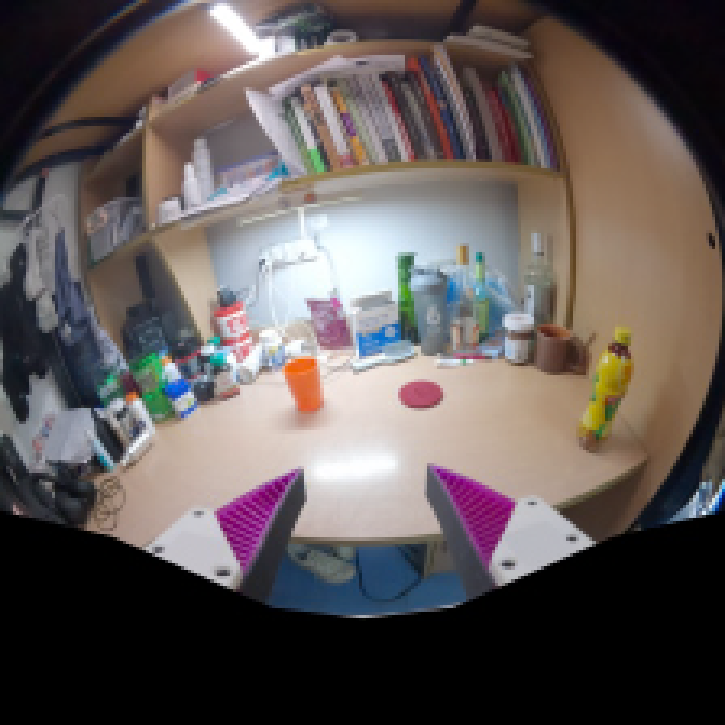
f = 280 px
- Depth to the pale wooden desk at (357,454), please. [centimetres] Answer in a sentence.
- The range from the camera to the pale wooden desk at (357,454) is 45.2 cm.
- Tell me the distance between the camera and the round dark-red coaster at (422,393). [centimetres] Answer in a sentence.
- The round dark-red coaster at (422,393) sits 56.9 cm from the camera.
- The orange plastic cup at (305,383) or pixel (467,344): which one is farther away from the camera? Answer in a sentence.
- For the orange plastic cup at (305,383) versus pixel (467,344), the deeper object is pixel (467,344).
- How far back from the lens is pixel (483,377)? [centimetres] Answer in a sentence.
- Relative to the camera, pixel (483,377) sits at a depth of 59.4 cm.
